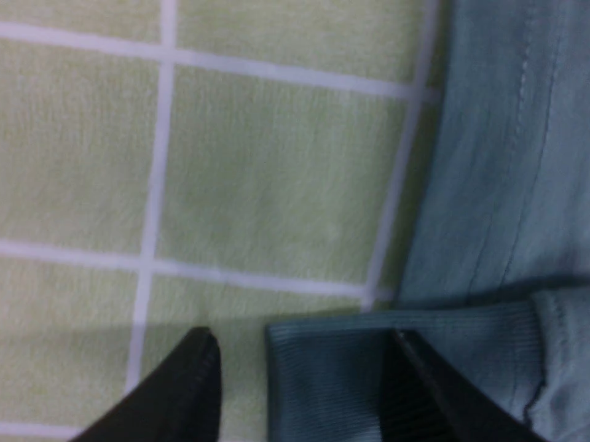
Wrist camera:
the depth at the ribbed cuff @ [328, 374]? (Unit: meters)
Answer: Approx. 0.118 m
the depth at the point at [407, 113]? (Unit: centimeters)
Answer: Approx. 10.8 cm
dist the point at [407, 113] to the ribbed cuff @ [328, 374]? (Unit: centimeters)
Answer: Approx. 5.6 cm
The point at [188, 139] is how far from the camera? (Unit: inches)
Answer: Approx. 4.2 in
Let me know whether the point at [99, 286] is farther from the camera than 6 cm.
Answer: Yes
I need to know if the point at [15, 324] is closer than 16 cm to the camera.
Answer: Yes
